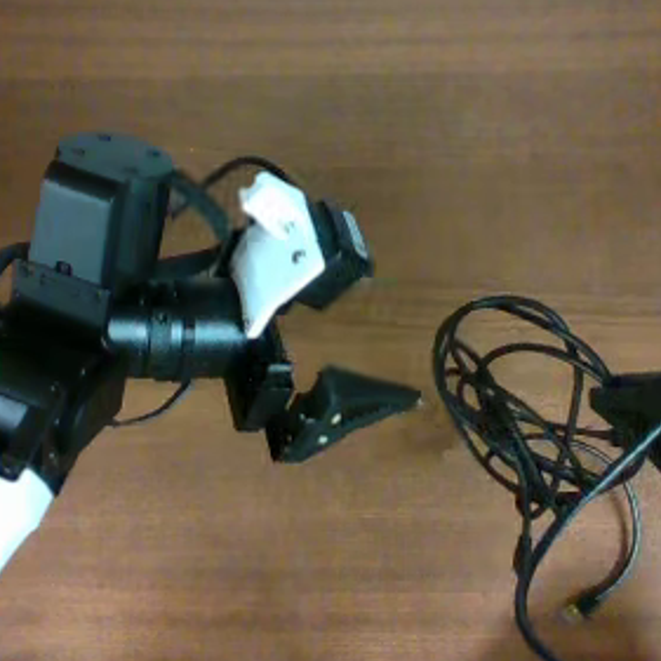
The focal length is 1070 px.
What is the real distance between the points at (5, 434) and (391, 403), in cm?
22.6
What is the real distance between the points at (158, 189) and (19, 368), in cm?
10.8
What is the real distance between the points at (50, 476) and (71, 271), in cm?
9.5
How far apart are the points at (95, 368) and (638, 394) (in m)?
0.297
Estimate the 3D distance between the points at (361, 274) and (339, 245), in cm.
3.0
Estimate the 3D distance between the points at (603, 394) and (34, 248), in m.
0.329
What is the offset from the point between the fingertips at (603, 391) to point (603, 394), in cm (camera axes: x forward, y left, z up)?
-0.6, 0.2, -0.1
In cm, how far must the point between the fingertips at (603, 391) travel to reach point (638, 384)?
2.9
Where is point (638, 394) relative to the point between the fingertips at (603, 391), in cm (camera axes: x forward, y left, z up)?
-3.2, -1.1, 0.2
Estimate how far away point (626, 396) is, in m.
0.604
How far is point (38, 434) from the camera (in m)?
0.461
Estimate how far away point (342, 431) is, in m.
0.594
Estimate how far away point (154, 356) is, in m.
0.555
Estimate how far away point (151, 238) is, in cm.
52.8
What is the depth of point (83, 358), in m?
0.483
